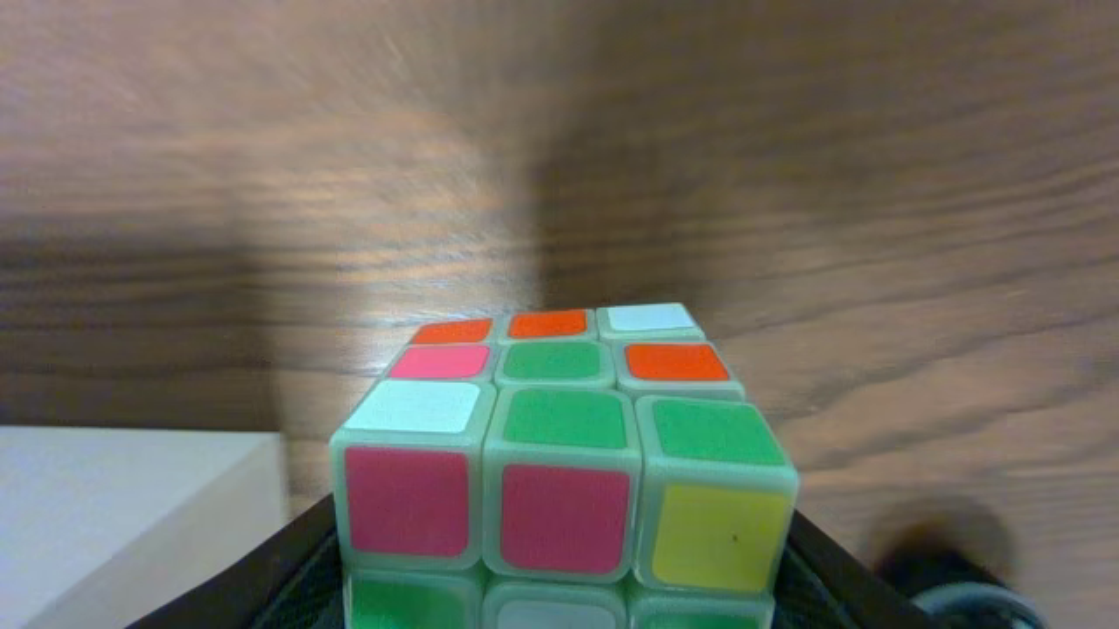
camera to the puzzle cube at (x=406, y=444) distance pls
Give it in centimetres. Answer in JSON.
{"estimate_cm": 7.2}
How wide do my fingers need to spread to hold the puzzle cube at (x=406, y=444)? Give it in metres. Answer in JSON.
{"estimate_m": 0.020}
